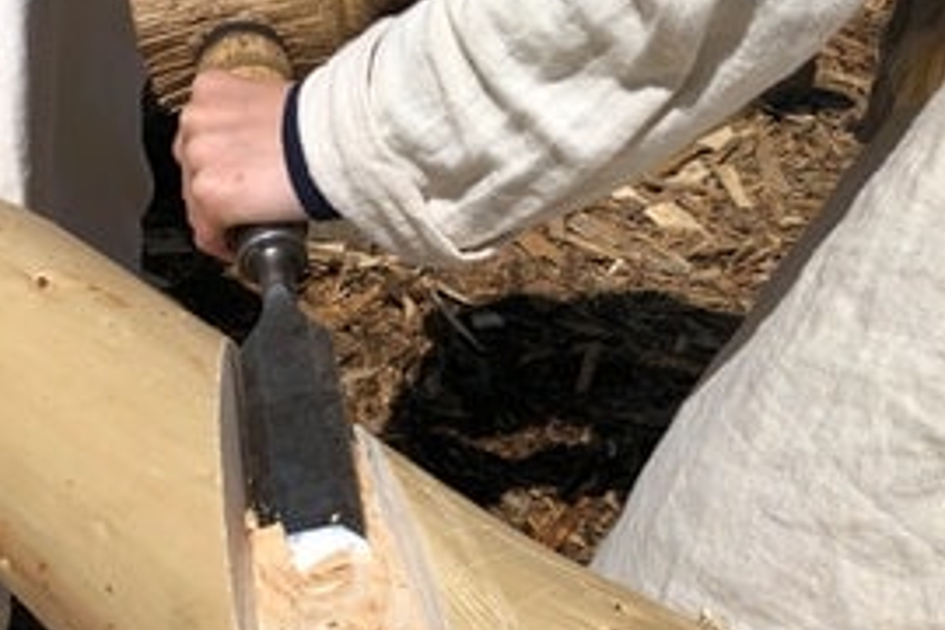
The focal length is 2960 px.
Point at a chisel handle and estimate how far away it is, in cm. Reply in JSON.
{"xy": [257, 239], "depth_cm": 164.5}
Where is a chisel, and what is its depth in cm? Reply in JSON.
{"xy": [292, 369], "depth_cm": 154.7}
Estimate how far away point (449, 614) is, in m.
1.421
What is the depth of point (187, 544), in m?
1.457
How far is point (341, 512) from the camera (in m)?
1.450
